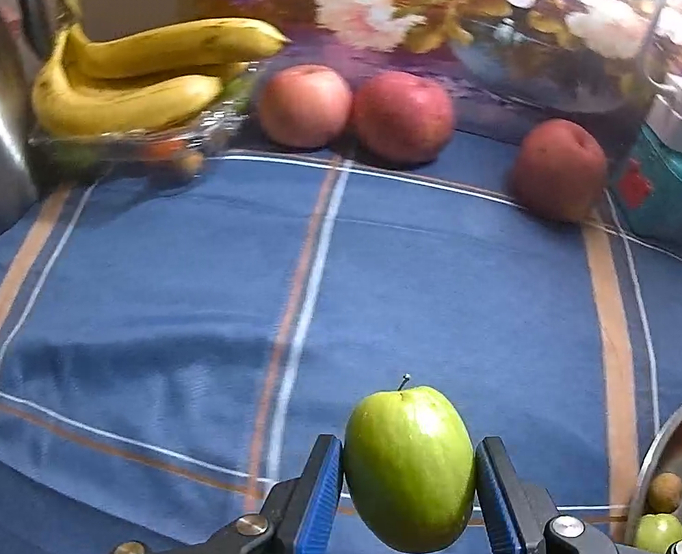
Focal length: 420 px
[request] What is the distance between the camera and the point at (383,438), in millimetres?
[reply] 102 millimetres
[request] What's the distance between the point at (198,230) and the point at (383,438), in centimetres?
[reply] 22 centimetres
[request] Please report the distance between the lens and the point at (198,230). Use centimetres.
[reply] 28 centimetres
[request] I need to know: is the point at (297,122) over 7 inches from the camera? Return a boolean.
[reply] true
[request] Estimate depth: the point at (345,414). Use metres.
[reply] 0.21 metres
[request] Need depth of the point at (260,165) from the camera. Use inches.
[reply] 12 inches
